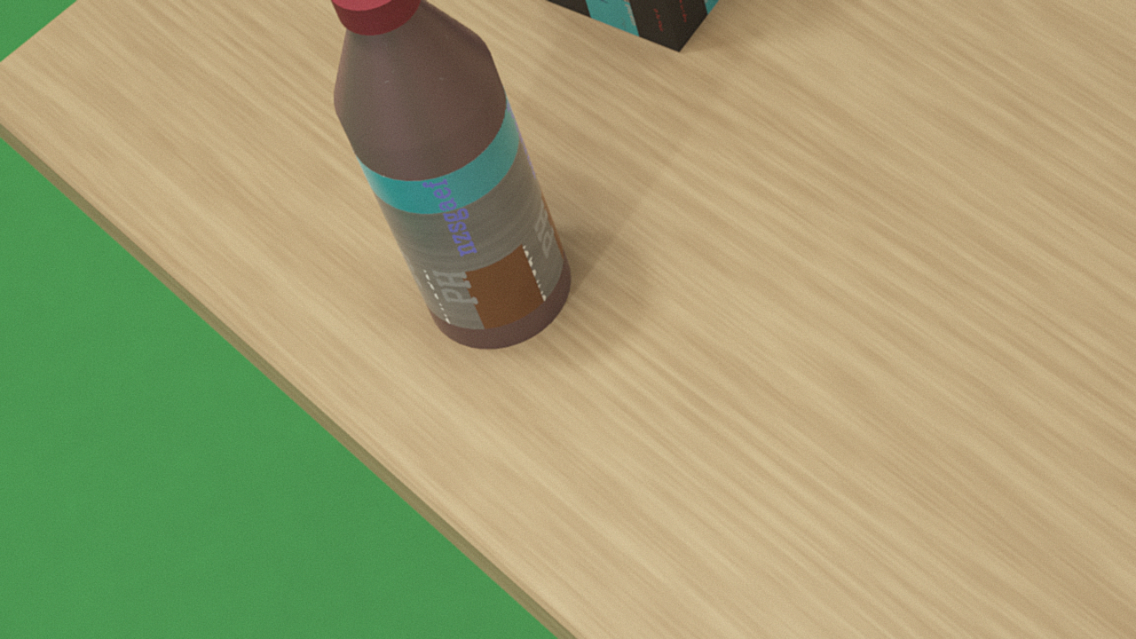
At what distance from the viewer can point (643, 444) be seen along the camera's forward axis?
89.1cm

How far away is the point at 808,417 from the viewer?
882 millimetres

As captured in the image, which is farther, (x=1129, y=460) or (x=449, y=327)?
(x=449, y=327)

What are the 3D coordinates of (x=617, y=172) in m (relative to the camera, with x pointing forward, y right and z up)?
(0.966, 0.020, 0.060)

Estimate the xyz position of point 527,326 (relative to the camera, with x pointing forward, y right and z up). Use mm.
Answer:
(922, -16, -3)

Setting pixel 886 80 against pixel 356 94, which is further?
pixel 886 80

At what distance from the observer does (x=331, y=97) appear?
1022mm

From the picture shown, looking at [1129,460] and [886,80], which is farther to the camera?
[886,80]

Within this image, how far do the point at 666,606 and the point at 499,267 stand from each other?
0.469 ft

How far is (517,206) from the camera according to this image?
2.866 ft

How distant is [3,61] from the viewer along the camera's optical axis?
1.08 meters

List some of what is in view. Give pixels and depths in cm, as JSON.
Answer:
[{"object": "bottle", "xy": [449, 170], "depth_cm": 83.6}]

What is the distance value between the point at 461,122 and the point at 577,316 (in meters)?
0.13

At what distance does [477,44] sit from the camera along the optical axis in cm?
83.3

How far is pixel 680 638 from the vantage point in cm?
84.3

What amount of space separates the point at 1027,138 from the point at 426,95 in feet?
0.85

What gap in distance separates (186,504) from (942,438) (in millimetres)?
1290

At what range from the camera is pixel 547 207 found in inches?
35.72
